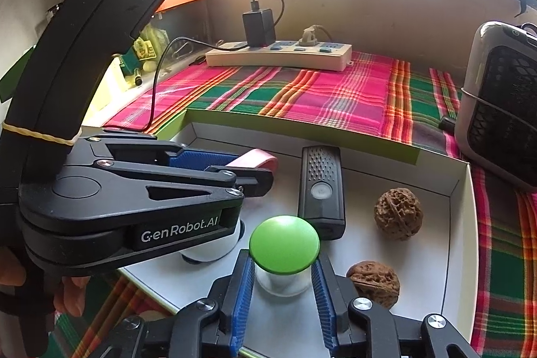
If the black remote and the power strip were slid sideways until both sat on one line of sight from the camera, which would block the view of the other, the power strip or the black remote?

the black remote

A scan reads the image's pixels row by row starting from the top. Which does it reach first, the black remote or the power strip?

the power strip

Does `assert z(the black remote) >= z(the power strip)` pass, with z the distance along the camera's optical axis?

no

